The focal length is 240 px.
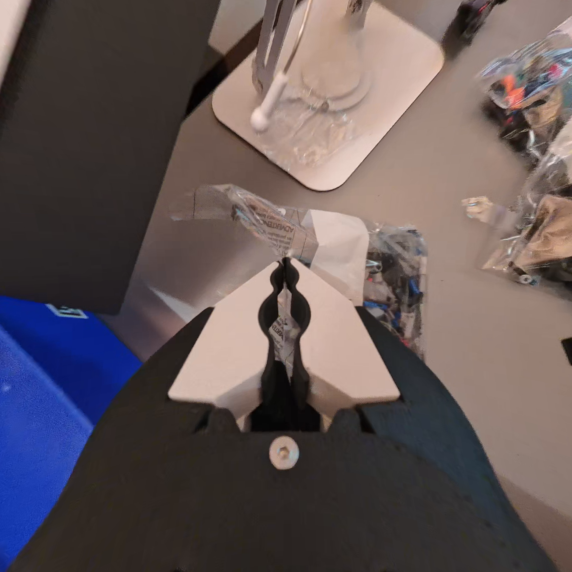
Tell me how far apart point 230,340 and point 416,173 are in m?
0.262

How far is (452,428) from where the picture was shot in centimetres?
5.7

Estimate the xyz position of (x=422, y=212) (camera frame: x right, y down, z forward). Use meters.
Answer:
(0.136, -0.073, 0.239)

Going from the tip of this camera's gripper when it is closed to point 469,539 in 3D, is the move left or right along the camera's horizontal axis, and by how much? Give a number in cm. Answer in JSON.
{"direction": "right", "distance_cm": 3.0}

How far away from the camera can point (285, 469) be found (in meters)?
0.047

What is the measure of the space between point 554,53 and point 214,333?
419mm

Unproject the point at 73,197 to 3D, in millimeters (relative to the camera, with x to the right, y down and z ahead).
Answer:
(-96, -40, 108)

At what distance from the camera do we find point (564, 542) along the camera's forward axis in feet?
0.638

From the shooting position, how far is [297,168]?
24.1cm

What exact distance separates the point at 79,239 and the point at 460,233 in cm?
29.9

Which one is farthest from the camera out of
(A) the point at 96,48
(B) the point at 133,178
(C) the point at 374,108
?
(C) the point at 374,108

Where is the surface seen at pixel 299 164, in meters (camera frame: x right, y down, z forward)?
(0.013, -0.122, 0.242)

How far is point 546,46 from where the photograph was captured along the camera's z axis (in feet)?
0.805

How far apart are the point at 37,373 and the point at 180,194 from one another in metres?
0.183

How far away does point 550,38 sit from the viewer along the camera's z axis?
24.6cm

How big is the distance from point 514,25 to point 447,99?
0.428ft

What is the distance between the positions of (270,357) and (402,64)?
0.349 metres

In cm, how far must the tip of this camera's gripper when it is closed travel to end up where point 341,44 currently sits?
27.6

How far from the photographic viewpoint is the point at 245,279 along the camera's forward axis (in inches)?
8.95

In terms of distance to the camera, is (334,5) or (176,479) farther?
(334,5)

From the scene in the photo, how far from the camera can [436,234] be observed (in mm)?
235

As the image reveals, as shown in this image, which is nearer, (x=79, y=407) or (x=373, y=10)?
(x=79, y=407)

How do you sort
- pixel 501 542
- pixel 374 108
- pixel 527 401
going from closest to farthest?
pixel 501 542 < pixel 527 401 < pixel 374 108

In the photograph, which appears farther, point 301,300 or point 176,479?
point 301,300

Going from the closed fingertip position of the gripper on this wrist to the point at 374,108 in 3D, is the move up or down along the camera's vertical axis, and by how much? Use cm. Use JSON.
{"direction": "up", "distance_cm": 17.2}

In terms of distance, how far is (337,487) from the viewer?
4.4cm

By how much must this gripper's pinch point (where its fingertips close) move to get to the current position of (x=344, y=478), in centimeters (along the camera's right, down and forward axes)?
(1.1, 5.2, -10.6)
